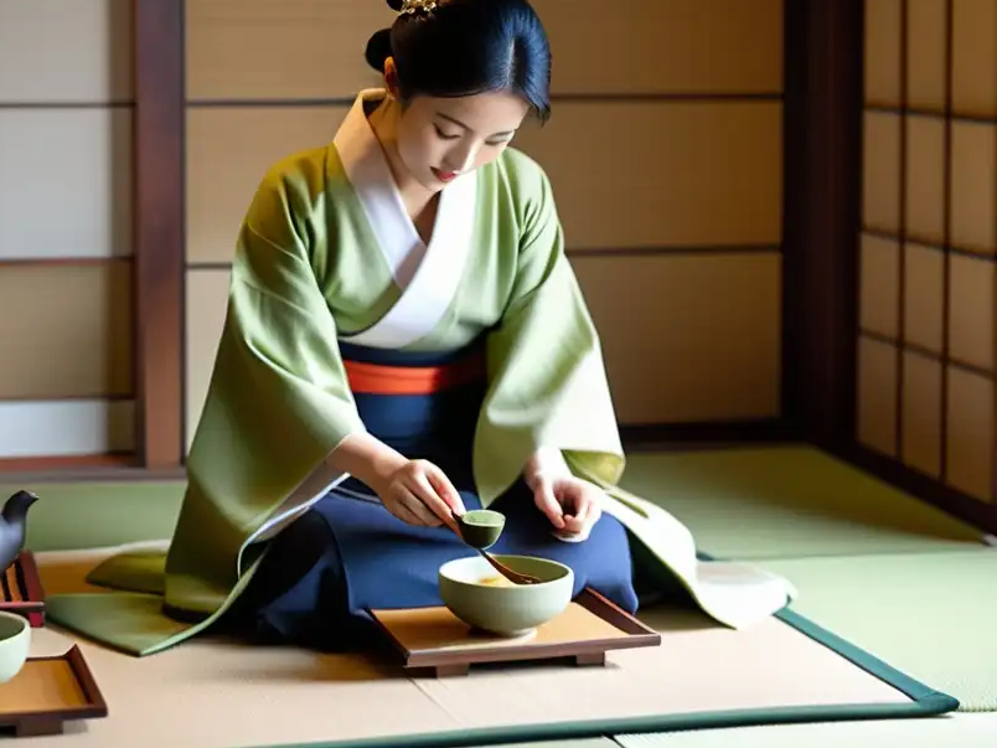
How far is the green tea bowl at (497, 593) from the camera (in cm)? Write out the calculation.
Opposite edges: (439, 592), (574, 592)
Physical size ≈ 22.6 cm
Size in pixels = 574 - 439 = 135 px
Focal length ≈ 2050 px
Depth = focal length * physical size / size in pixels = 2050 * 22.6 / 135 = 343.2 cm
